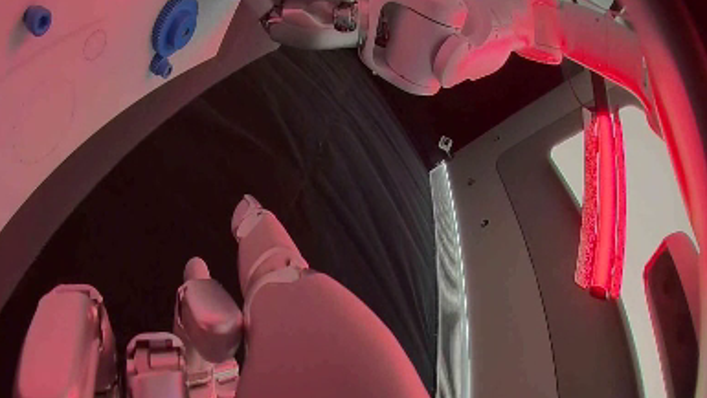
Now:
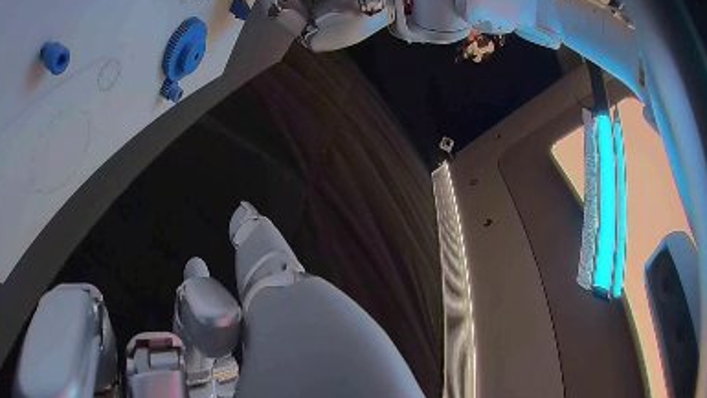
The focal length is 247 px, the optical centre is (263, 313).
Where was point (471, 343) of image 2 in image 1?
[465, 343]
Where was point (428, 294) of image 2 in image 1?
[423, 292]
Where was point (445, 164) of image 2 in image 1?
[443, 163]
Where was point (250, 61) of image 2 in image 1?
[246, 45]
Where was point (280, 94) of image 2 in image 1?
[277, 85]
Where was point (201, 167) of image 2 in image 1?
[194, 153]
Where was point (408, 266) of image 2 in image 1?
[404, 263]
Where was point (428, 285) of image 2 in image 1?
[424, 283]
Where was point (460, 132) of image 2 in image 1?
[459, 132]
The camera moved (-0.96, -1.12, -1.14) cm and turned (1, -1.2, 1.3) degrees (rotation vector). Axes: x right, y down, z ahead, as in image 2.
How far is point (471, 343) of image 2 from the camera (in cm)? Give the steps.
In image 1: (465, 343)
Lens distortion: too large to triangulate
Depth by eye ≈ 128.7 cm
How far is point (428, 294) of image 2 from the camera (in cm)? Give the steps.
In image 1: (423, 292)
Lens distortion: too large to triangulate
Depth by eye ≈ 132.6 cm
